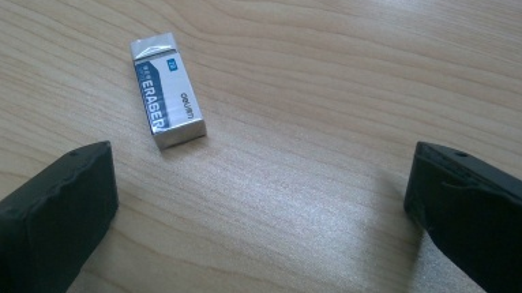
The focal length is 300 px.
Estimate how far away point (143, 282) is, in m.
0.087
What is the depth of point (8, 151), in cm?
10.6
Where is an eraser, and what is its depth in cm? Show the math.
Pixel: (169, 98)
Endpoints: (142, 97), (189, 81)
Size in the image = √((189 − 142)² + (97 − 81)²) = 50 px
Physical size ≈ 1.7 cm
Depth = focal length × physical size ÷ size in the image = 300 × 1.7 ÷ 50 = 10.2 cm
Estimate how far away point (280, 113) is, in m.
0.112
